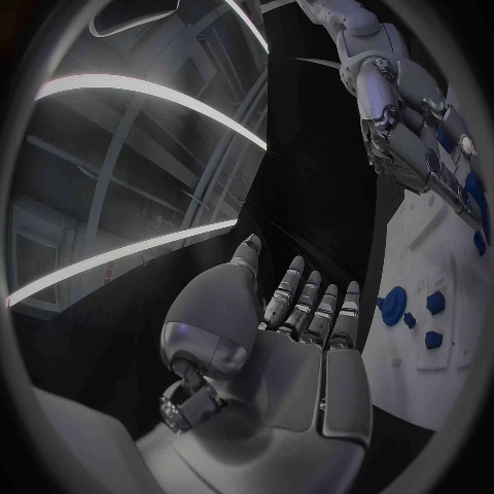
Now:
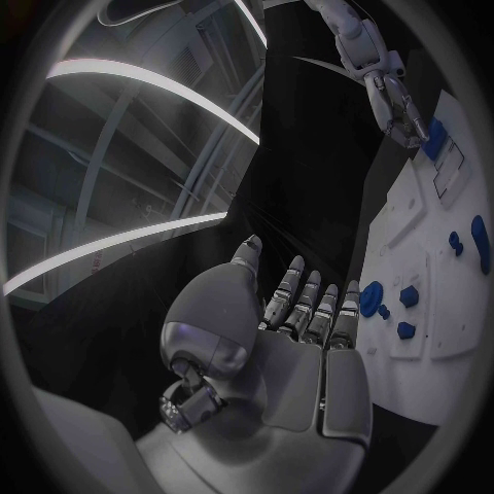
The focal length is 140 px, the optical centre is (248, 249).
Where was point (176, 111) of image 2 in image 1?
[182, 122]
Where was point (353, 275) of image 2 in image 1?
[372, 279]
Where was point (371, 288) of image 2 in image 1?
[393, 294]
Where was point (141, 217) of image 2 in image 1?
[152, 228]
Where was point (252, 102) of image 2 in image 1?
[257, 108]
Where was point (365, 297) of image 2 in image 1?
[388, 305]
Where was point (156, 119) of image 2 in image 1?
[164, 131]
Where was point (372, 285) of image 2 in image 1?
[394, 291]
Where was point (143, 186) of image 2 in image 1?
[153, 197]
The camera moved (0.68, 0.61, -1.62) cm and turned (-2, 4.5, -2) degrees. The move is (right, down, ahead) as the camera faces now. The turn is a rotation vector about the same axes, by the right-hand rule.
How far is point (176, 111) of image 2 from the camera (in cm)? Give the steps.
Same point in image 1: (182, 122)
Lens distortion: too large to triangulate
Estimated depth: about 193.7 cm
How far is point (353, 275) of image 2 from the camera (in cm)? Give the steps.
Same point in image 1: (372, 279)
Lens distortion: too large to triangulate
Estimated depth: about 30.7 cm
